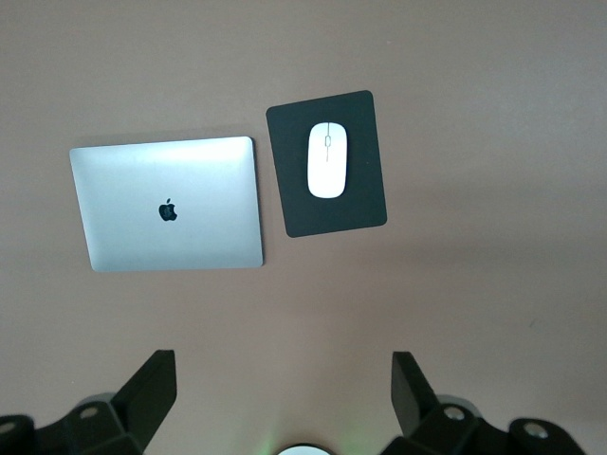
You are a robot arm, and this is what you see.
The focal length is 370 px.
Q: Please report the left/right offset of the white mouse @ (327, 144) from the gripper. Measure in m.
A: About 0.041 m to the right.
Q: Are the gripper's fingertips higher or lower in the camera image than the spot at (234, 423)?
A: In the camera image, the gripper's fingertips appear higher than the spot at (234, 423).
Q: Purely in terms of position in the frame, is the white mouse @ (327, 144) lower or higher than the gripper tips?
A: The white mouse @ (327, 144) is higher in the frame.
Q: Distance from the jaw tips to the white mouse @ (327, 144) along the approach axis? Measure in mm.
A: That'd be 402 mm.
